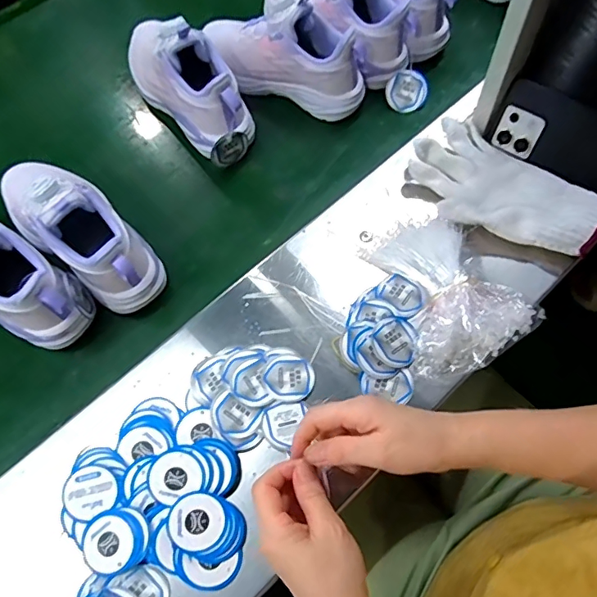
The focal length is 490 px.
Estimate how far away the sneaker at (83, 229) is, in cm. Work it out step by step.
Edges: (8, 169), (157, 297)
Actual size across the view ≈ 20.0 cm
Size in the image = √((157 − 8)² + (297 − 169)²) = 196 px
Distance from the camera = focal length × actual size ÷ size in the image = 490 × 20.0 ÷ 196 = 50.0 cm
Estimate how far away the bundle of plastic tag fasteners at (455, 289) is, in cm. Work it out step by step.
Edges: (395, 232), (493, 360)
Actual size across the view ≈ 16.2 cm
Size in the image = √((493 − 395)² + (360 − 232)²) = 161 px
Distance from the camera = focal length × actual size ÷ size in the image = 490 × 16.2 ÷ 161 = 49.3 cm
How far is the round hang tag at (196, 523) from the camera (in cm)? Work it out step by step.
Edges: (197, 493), (197, 552)
Actual size across the view ≈ 5.0 cm
Size in the image = 552 − 493 = 59 px
Distance from the camera = focal length × actual size ÷ size in the image = 490 × 5.0 ÷ 59 = 41.5 cm
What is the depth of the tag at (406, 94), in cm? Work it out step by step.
Edges: (406, 68), (406, 114)
Actual size across the view ≈ 5.9 cm
Size in the image = 114 − 68 = 46 px
Distance from the camera = focal length × actual size ÷ size in the image = 490 × 5.9 ÷ 46 = 62.8 cm
